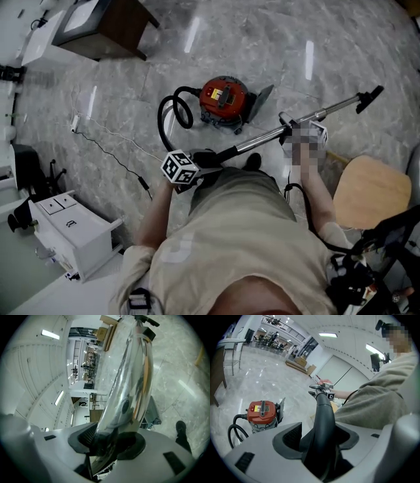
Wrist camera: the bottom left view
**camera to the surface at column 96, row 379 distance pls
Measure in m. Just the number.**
3.978

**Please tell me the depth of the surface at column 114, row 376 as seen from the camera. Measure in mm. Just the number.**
1583

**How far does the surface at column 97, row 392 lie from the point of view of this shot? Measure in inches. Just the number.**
177.6

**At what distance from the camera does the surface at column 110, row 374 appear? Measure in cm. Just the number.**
191.0

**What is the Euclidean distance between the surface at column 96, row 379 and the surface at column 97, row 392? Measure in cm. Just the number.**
115.1

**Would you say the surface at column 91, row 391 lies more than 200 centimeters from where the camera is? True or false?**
True

